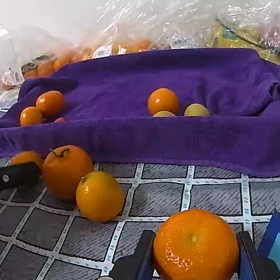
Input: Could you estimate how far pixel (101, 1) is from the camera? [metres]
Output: Looking through the camera, pixel (101, 1) is about 0.437m away.
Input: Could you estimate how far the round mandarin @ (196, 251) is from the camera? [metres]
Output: Looking through the camera, the round mandarin @ (196, 251) is about 0.089m away.
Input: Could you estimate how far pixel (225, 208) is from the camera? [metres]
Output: Looking through the camera, pixel (225, 208) is about 0.145m away.
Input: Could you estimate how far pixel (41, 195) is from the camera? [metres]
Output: Looking through the camera, pixel (41, 195) is about 0.200m away.
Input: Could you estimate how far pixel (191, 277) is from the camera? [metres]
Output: Looking through the camera, pixel (191, 277) is about 0.084m away.
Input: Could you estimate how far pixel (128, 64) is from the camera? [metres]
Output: Looking through the camera, pixel (128, 64) is about 0.380m away.
